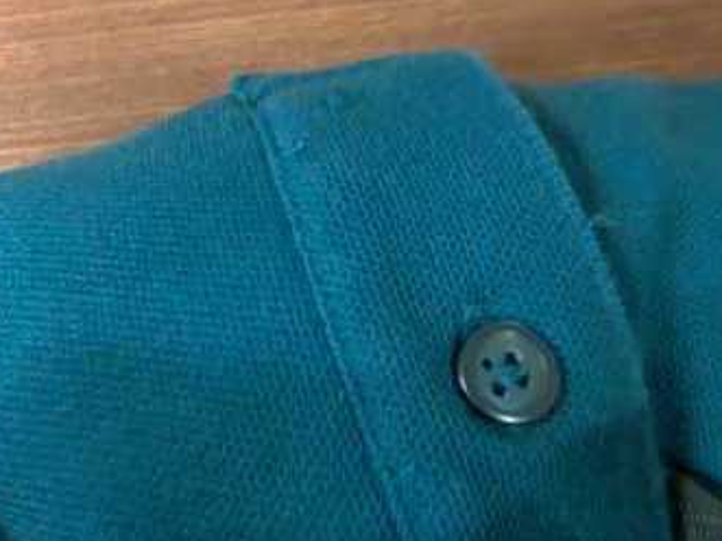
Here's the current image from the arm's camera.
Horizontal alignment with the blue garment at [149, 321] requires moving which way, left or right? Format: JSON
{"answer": "left"}
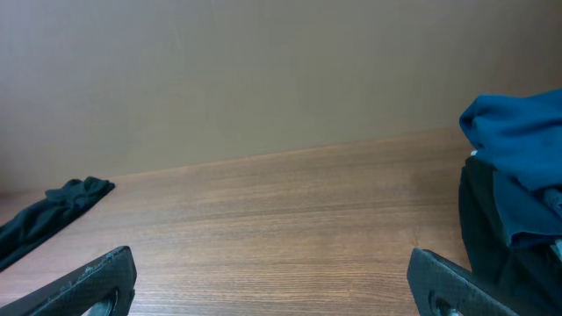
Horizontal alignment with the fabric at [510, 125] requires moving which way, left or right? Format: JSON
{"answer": "right"}
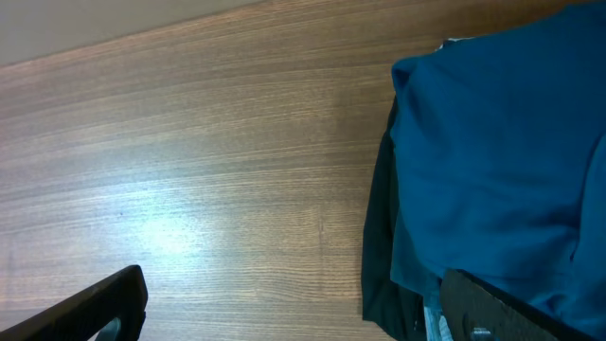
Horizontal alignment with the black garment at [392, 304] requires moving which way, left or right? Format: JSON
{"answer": "right"}
